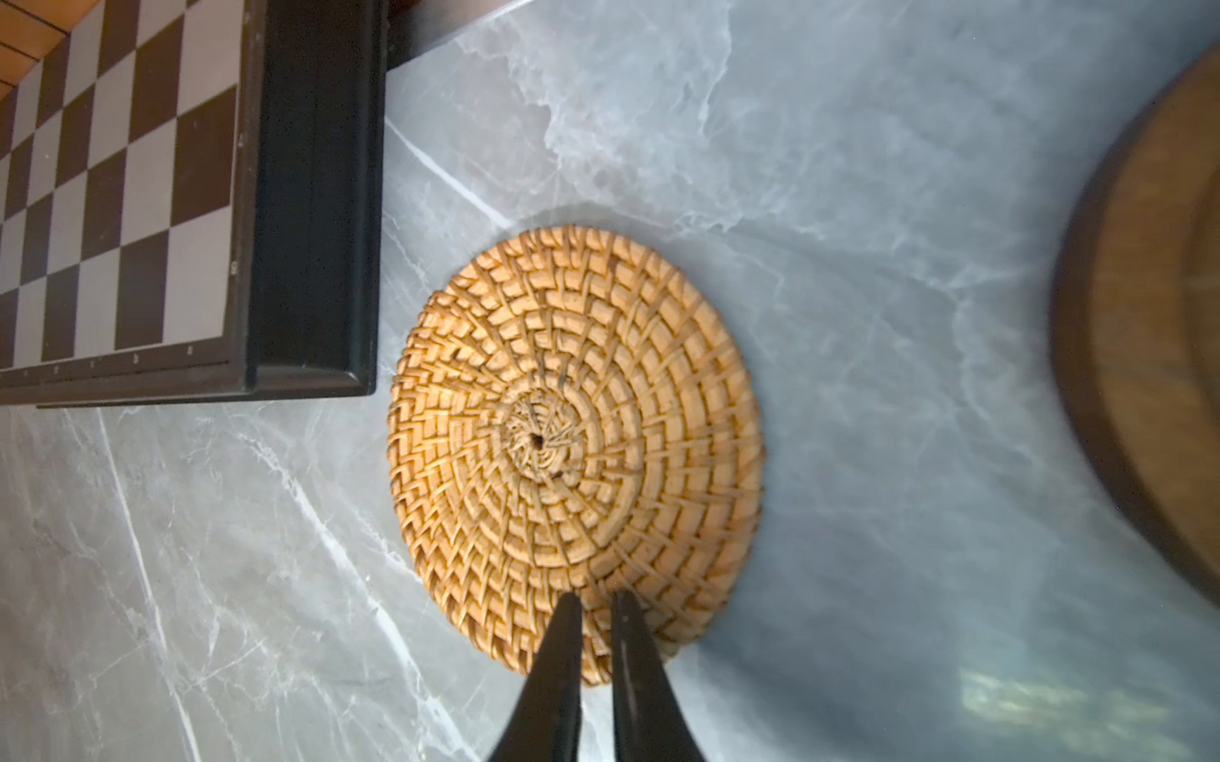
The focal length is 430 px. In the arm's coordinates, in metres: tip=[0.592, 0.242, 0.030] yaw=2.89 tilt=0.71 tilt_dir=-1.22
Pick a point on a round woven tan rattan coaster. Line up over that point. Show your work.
Round woven tan rattan coaster: pixel (574, 435)
Going straight down, the gripper lands at: (598, 606)
Gap right in the picture ≈ -0.006 m
Gap up in the picture ≈ 0.036 m
Picture right, in the arm's axes = (cos(yaw), sin(yaw)) = (cos(2.89), sin(2.89)) = (-0.969, 0.249)
Picture up, in the arm's axes = (-sin(yaw), cos(yaw)) = (-0.249, -0.969)
Move = gap right × picture right + gap up × picture up = -0.006 × (-0.969, 0.249) + 0.036 × (-0.249, -0.969) = (-0.003, -0.036) m
New position = tip + move = (0.592, 0.242) + (-0.003, -0.036) = (0.589, 0.206) m
Length of the move = √((-0.003)² + (-0.036)²) = 0.036 m
Lined up before the move (within 0.02 m)? 0.036 ≥ 0.02, so no
